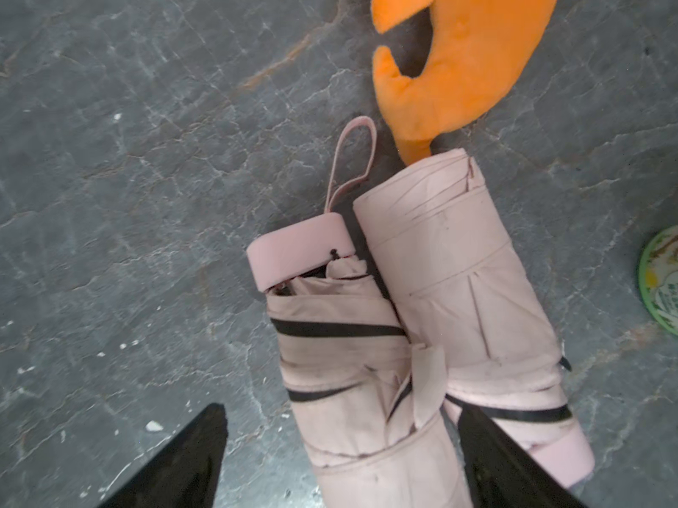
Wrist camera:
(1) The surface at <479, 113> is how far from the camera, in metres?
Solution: 0.150 metres.
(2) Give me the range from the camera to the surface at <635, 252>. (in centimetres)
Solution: 16.4 centimetres.
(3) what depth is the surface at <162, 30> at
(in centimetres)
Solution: 19.0 centimetres.
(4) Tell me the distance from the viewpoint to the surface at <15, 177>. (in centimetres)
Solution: 18.3 centimetres.
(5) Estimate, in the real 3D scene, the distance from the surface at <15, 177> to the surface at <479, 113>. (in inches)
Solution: 11.0 inches.
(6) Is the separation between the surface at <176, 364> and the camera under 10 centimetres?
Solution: No.
